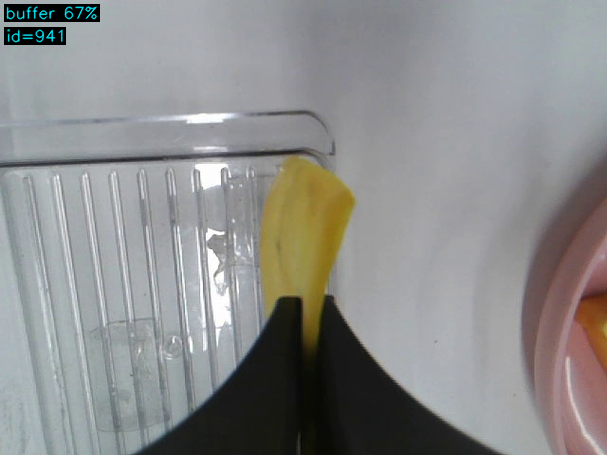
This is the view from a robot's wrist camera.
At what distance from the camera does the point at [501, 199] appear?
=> Somewhere near 200 millimetres.
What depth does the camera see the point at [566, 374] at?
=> The camera is 212 millimetres from the point at [566, 374].
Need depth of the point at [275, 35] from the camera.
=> That's 180 millimetres.
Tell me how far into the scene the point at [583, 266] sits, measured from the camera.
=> Looks like 178 millimetres.
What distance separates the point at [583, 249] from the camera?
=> It's about 183 millimetres away.
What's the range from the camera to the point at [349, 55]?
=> 184 millimetres from the camera.
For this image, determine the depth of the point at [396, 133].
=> Somewhere near 191 millimetres.
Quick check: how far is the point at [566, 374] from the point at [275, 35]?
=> About 193 millimetres, straight-line.
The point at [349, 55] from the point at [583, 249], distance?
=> I get 118 millimetres.
